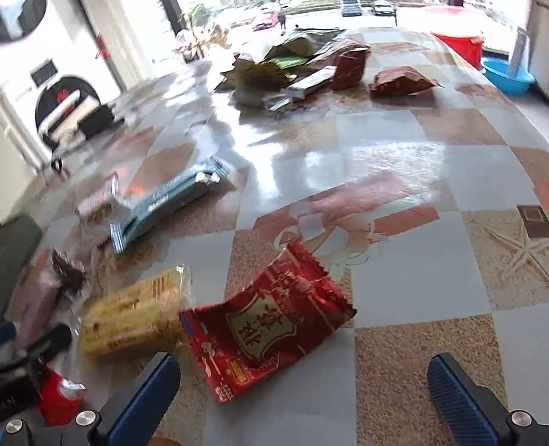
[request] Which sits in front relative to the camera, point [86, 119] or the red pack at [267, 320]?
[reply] The red pack at [267, 320]
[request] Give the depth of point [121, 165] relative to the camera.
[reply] Around 30.2 centimeters
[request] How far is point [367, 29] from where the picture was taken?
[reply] Around 44.9 centimeters
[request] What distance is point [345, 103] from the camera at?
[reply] Around 25.4 centimeters
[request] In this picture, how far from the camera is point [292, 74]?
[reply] Around 34.0 centimeters
